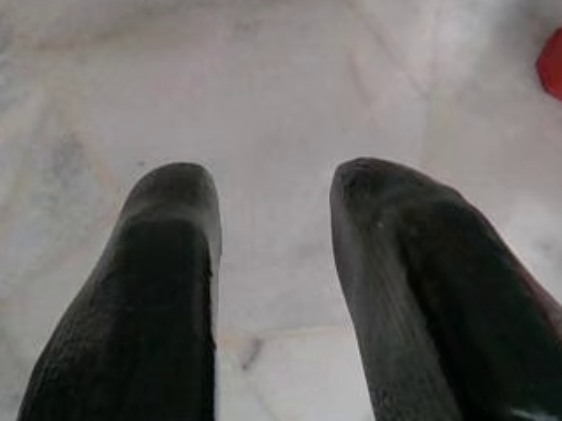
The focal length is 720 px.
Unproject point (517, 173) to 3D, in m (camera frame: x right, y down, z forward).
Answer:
(0.233, -0.038, 0.747)

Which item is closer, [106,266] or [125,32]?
[106,266]

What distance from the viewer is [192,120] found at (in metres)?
0.701

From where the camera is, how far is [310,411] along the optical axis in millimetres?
689

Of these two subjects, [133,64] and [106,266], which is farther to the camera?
[133,64]

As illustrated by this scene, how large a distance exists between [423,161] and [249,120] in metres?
0.178

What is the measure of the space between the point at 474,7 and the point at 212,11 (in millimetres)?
274

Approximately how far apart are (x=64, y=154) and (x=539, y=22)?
50.9 centimetres

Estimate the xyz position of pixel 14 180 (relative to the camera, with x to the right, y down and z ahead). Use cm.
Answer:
(-25.8, -2.8, 67.3)

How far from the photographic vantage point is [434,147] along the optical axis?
0.735m

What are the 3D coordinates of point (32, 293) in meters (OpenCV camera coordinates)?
(-0.236, 0.079, 0.667)

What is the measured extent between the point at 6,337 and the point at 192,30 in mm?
348

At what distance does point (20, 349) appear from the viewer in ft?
2.172

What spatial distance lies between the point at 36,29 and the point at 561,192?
1.808ft

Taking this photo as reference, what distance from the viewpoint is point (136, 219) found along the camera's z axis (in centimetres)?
7.5

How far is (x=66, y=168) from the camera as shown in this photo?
2.231 feet

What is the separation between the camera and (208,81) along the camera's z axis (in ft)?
2.320

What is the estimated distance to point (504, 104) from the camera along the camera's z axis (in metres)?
0.751

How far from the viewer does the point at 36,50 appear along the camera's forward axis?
68.6 centimetres

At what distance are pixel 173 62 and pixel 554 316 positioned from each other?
0.670 meters
